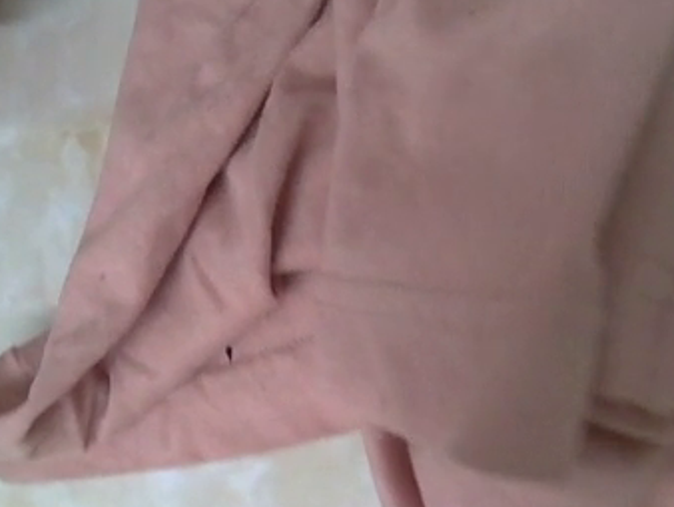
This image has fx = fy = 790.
**Is the spot at 661,146 nearer to the camera than the spot at 24,236, or the other way round?
A. the spot at 24,236 B. the spot at 661,146**
B.

**Tell me: the spot at 230,402 or the spot at 30,12, which is nearer the camera?
A. the spot at 230,402 B. the spot at 30,12**
A.

**Measure the spot at 561,400 to the spot at 230,402, straight line.
A. 4.6 inches B. 8.4 inches**
A.

**Tell me the distance from the viewpoint to the spot at 561,400.
A. 4.4 inches B. 6.6 inches**
A.

**Which one is less deep in the scene, the spot at 537,390 or the spot at 154,324?
A. the spot at 154,324 B. the spot at 537,390**
B.

